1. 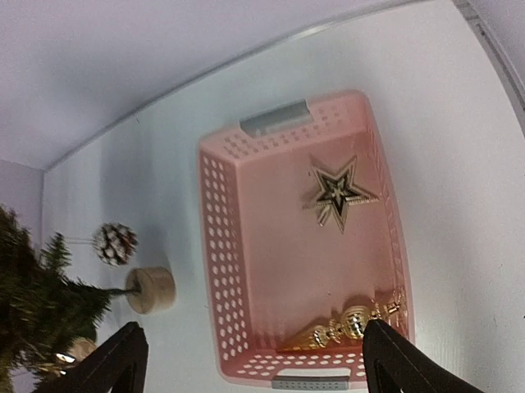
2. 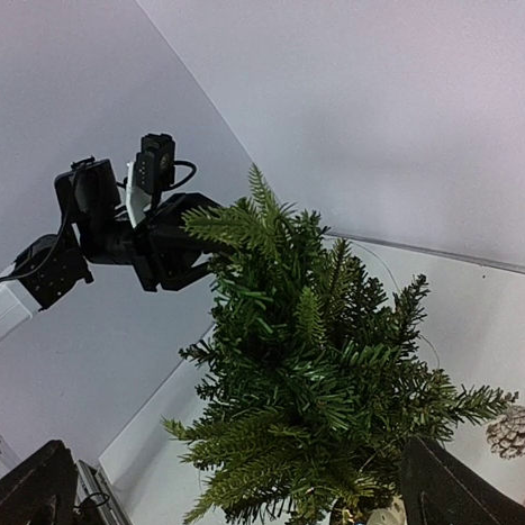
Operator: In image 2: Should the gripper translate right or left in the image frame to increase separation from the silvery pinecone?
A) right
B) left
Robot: B
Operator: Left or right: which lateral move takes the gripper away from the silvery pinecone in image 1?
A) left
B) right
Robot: B
